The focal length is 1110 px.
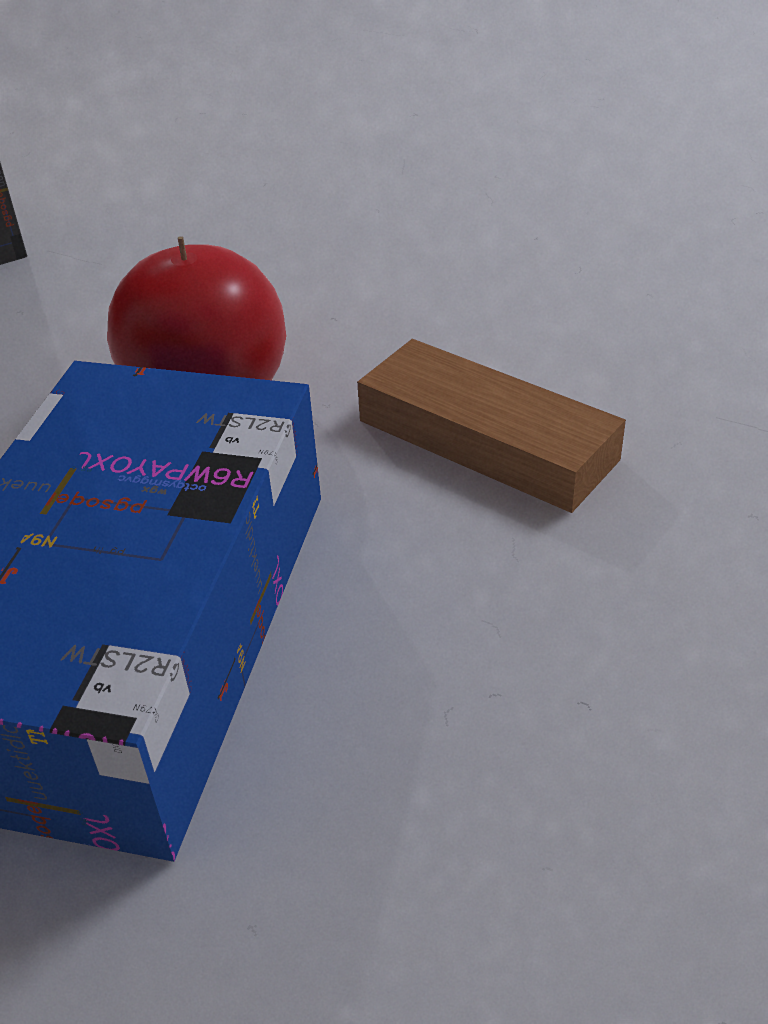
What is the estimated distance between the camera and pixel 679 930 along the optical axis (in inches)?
12.79

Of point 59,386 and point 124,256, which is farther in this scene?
point 124,256

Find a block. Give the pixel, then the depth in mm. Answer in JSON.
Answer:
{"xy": [492, 423], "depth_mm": 472}

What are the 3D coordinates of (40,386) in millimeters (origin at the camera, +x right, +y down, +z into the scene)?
(-169, -62, 545)

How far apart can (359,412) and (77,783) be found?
235 millimetres

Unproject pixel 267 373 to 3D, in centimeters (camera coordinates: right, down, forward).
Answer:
(-5.2, -6.2, 49.8)

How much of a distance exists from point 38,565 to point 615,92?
59.4cm

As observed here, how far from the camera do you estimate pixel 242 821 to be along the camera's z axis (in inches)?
14.11

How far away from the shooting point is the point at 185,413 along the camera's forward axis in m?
0.421

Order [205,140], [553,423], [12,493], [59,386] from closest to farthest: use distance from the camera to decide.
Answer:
1. [12,493]
2. [59,386]
3. [553,423]
4. [205,140]

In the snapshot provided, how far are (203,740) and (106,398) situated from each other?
14.6 centimetres

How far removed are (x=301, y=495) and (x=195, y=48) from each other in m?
0.585

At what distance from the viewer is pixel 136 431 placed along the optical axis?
0.414m

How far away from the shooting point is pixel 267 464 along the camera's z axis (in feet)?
1.300

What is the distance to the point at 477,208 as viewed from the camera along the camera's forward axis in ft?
2.177

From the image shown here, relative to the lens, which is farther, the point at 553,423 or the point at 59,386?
the point at 553,423

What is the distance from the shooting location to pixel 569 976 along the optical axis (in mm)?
316

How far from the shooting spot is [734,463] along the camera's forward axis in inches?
18.89
